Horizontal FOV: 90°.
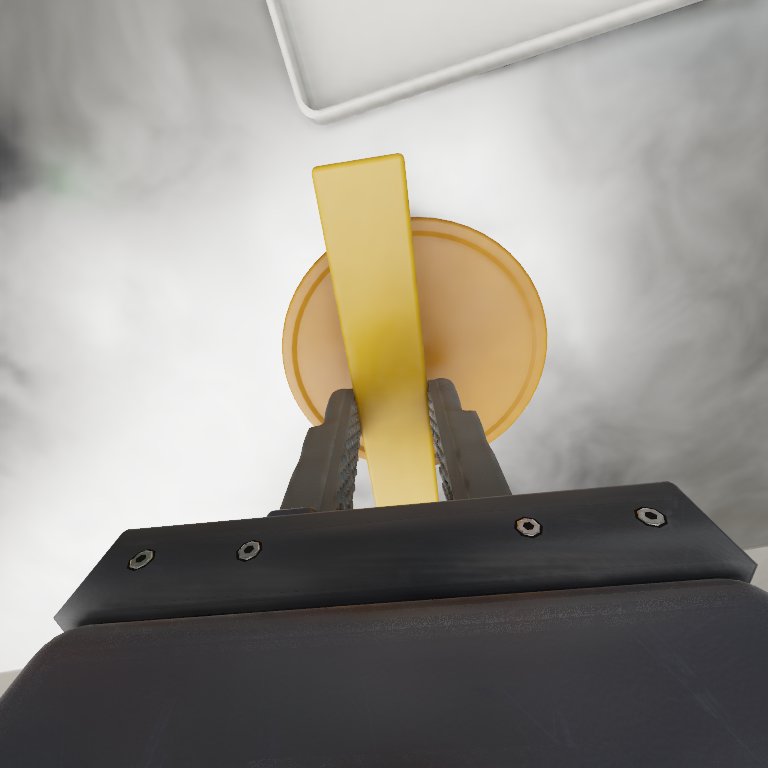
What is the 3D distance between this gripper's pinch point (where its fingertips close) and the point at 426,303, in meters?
0.047

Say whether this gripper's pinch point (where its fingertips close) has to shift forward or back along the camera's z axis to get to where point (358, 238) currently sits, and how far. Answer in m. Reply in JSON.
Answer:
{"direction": "back", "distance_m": 0.036}

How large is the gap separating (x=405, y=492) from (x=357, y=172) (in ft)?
0.424

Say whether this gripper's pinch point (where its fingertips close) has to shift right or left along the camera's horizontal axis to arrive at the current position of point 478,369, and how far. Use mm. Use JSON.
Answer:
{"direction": "right", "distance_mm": 41}

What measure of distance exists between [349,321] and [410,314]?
0.074 feet

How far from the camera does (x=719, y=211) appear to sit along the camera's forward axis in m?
0.196

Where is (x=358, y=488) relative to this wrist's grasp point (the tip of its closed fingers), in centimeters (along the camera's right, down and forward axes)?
(-2.2, 6.7, 11.2)

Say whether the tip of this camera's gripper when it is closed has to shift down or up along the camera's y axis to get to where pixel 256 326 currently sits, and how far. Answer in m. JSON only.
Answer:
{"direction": "up", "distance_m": 0.043}

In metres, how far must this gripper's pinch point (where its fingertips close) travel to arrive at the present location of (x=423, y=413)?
0.015

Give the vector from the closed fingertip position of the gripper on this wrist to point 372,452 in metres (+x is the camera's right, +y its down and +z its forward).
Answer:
(-0.009, 0.021, 0.001)

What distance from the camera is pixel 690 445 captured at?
0.843ft

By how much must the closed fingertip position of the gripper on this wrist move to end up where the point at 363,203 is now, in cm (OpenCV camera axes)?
(-1.1, -6.7, -4.0)

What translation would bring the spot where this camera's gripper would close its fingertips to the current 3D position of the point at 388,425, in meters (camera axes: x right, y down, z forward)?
(-0.002, 0.009, -0.005)

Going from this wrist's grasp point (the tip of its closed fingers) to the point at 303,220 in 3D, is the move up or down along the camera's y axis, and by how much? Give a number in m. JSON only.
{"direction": "up", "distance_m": 0.094}

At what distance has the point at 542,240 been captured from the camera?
0.203 meters

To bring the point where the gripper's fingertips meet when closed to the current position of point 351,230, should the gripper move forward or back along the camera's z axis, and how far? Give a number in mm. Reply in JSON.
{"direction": "back", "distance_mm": 37}

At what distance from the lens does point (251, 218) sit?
199mm

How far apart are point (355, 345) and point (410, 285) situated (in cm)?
3.0

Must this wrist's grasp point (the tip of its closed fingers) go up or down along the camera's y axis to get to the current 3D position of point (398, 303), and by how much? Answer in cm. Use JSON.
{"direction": "up", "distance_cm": 3.8}

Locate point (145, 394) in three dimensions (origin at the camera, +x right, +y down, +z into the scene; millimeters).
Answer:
(-153, 7, 244)
